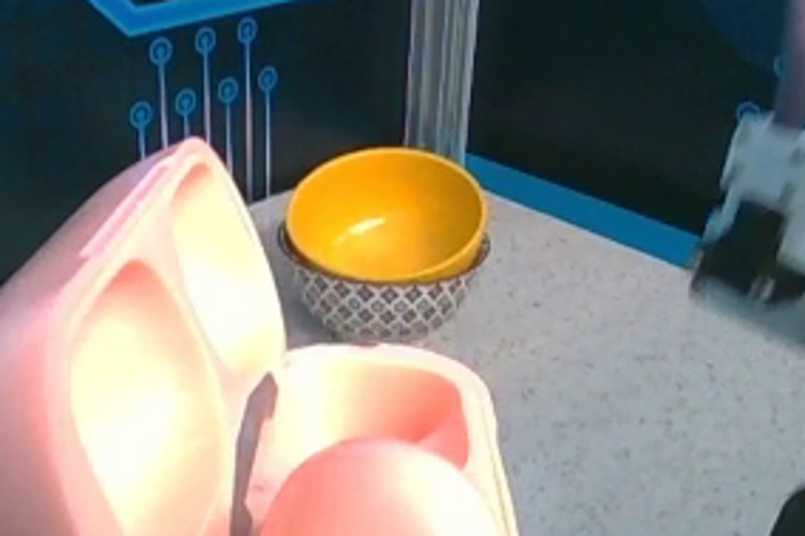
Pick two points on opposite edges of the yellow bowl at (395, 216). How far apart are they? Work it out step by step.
Real size ≈ 11.1 cm
Edges: (287, 215), (486, 215)
Size in the image = 486 - 287 = 199 px
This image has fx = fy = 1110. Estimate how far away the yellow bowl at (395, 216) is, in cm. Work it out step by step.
Depth = focal length × real size / size in the image = 1110 × 11.1 / 199 = 61.9 cm
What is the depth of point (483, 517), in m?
0.061
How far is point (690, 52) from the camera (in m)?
0.758
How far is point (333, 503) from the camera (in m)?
0.060
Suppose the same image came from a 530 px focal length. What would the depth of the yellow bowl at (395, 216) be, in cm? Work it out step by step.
Depth = focal length × real size / size in the image = 530 × 11.1 / 199 = 29.6 cm
